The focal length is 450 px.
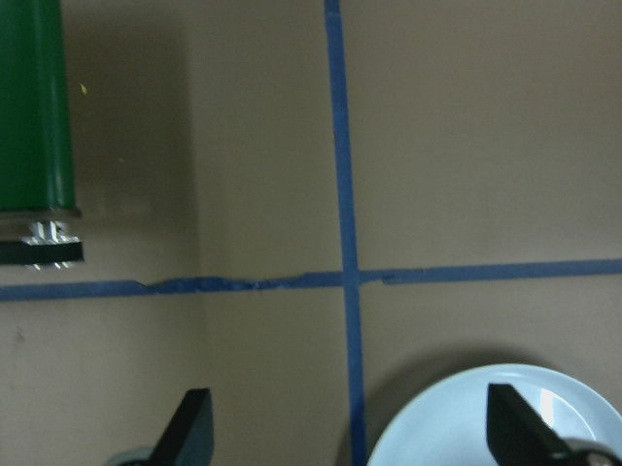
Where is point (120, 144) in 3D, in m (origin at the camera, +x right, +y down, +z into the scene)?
(-0.123, -0.056, 0.284)

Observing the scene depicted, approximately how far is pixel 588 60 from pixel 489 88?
0.07 metres

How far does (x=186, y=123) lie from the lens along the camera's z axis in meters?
0.28

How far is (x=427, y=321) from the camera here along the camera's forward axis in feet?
0.97

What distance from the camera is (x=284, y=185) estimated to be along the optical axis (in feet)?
0.94

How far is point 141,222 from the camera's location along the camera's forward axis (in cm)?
28.7

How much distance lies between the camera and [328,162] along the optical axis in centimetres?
28.8

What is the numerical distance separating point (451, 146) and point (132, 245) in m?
0.21

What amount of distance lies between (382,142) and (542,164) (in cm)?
10.7

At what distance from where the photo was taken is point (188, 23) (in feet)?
0.92

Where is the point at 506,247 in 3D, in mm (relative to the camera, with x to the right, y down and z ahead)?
(126, 10, 296)

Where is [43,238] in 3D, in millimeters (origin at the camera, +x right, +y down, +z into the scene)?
(-130, 3, 214)

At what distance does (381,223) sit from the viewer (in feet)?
0.96

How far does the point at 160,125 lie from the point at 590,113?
278 millimetres

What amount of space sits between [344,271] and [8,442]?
0.808 ft

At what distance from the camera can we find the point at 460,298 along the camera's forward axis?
29.7 cm

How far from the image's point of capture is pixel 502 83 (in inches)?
11.45

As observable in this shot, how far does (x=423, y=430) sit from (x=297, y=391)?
0.281 ft
